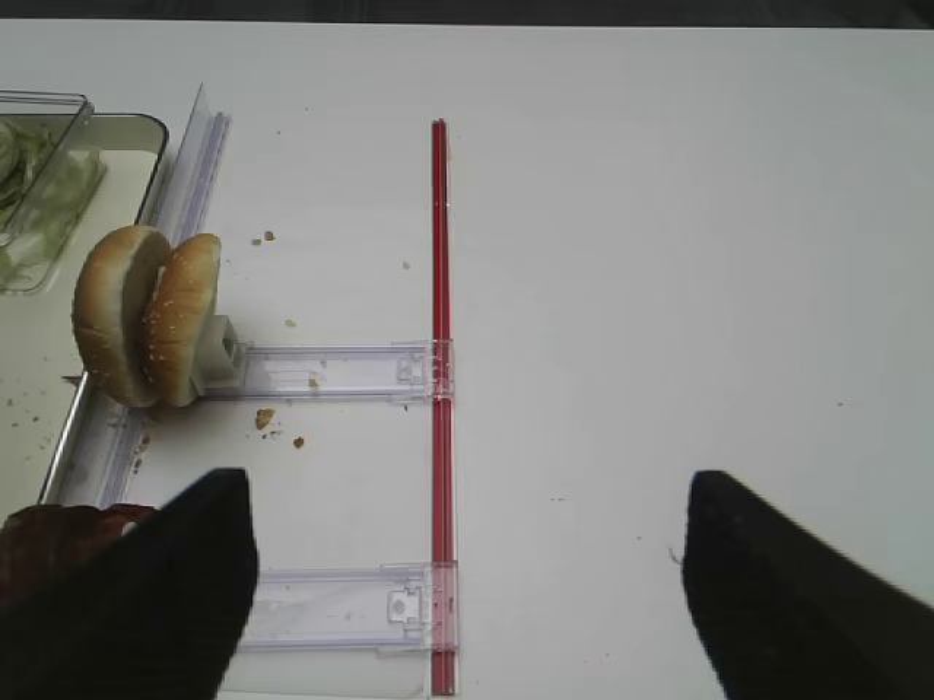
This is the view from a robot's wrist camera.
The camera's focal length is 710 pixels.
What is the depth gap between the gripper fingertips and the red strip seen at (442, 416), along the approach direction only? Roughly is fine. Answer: 0.23 m.
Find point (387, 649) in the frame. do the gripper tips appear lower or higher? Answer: Higher.
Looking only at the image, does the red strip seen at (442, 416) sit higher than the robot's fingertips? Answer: Yes.
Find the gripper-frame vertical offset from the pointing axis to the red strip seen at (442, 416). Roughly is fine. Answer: 0.11 m down.
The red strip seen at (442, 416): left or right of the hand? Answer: Left.
